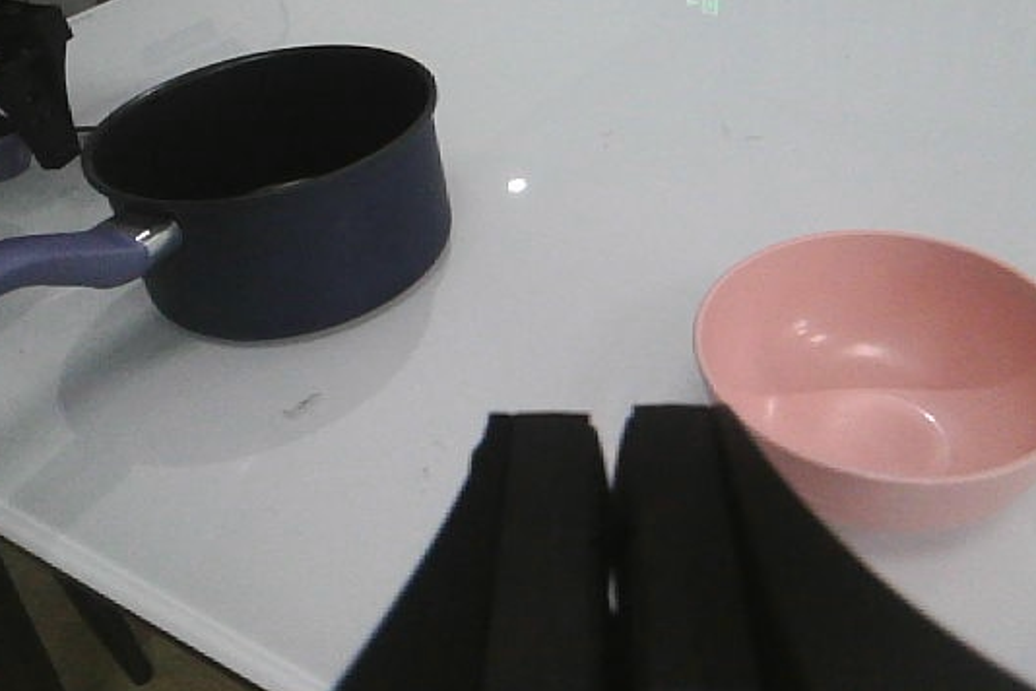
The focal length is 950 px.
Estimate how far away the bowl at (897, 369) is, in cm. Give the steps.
Actual size ≈ 13.0 cm
Edge pixels: (775, 245), (1022, 492)
Size in the image = √((1022 - 775)² + (492 - 245)²) = 349 px
Distance from the camera = focal length × actual size / size in the image = 950 × 13.0 / 349 = 35.4 cm
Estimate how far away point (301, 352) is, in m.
0.449
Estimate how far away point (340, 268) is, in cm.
44.4
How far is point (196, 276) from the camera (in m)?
0.431
